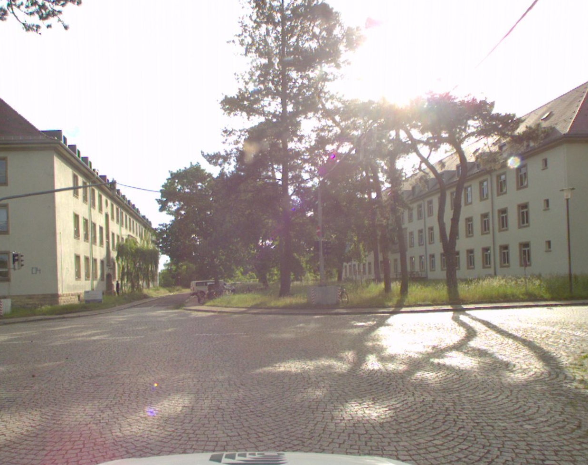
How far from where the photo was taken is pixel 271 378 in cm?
698

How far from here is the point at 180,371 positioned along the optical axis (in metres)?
7.59

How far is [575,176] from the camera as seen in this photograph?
4017cm

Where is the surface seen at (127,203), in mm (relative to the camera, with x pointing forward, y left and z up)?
(68653, 25760, 4369)

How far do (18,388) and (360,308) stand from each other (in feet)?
57.1

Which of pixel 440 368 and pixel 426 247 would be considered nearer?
pixel 440 368

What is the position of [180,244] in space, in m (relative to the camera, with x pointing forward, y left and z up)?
(42.06, 10.80, -1.16)

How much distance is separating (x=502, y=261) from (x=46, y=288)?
4176cm

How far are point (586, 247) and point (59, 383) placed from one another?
4234 cm

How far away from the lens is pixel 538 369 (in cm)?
803

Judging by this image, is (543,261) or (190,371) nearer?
(190,371)

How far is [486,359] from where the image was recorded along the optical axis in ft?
29.0

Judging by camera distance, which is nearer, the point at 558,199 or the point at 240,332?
the point at 240,332

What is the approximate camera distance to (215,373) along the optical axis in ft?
24.6

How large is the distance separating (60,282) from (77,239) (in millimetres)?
5914

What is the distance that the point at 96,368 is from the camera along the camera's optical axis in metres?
8.06

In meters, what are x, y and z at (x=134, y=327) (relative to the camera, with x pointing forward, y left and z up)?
(15.59, 5.75, -3.32)

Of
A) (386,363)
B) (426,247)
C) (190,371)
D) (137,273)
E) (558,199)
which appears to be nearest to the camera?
(190,371)

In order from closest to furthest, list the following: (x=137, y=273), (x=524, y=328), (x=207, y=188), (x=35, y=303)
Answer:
(x=524, y=328) < (x=35, y=303) < (x=207, y=188) < (x=137, y=273)

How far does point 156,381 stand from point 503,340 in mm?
8226

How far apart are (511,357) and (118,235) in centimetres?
5292

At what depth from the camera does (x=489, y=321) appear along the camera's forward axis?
50.4 ft

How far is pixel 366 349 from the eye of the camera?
32.8ft
